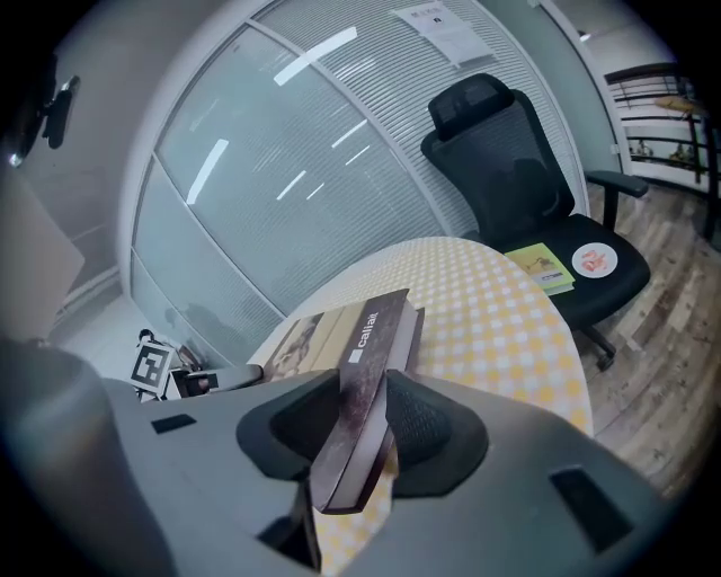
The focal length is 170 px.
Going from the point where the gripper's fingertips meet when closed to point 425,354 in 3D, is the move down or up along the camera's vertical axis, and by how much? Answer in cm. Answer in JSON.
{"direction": "down", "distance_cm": 2.1}

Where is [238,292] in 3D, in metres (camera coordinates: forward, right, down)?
(1.015, -0.844, 0.032)

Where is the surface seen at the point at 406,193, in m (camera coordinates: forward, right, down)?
(0.703, 0.200, -0.429)

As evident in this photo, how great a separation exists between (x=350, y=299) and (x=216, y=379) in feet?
1.119

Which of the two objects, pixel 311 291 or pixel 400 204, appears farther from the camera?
pixel 311 291

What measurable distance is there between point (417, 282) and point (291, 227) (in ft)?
2.451

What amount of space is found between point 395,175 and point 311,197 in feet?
1.319

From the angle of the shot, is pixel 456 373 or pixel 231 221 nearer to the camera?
pixel 456 373

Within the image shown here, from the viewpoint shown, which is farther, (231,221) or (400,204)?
(231,221)

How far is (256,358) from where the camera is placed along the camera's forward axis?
64.3 centimetres

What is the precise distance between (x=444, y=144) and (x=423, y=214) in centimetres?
31.6

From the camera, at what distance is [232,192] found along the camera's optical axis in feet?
2.360

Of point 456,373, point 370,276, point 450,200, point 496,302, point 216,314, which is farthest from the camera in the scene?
point 216,314

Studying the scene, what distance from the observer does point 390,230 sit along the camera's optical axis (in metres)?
0.788

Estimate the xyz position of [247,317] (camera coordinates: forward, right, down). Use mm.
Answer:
(1113, -847, 218)

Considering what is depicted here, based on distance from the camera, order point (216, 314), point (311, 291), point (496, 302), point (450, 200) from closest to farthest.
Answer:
point (496, 302), point (450, 200), point (311, 291), point (216, 314)

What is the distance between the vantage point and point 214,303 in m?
1.087

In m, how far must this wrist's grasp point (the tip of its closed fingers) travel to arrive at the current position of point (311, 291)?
0.916

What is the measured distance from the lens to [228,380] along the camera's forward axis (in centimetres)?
17.3

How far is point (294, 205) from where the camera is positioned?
75.4 centimetres

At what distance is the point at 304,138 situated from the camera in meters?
0.602

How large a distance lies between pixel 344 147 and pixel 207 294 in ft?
4.484

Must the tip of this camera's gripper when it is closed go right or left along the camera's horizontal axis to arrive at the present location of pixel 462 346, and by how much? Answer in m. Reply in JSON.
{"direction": "right", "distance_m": 0.109}

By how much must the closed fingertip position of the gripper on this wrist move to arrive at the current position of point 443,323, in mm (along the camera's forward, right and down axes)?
(85, 105, -9)

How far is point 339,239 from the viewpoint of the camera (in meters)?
0.824

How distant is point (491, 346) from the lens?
0.131 meters

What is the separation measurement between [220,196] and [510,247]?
4.797ft
